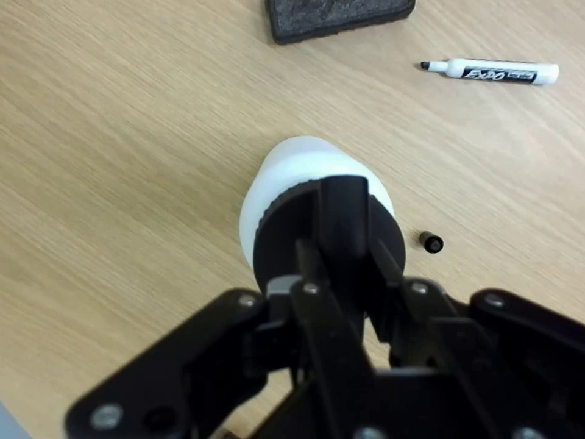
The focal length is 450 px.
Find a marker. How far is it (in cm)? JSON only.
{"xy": [494, 72], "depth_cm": 39.9}
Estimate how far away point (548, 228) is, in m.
0.443
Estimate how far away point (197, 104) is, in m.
0.439
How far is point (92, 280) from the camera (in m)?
0.489
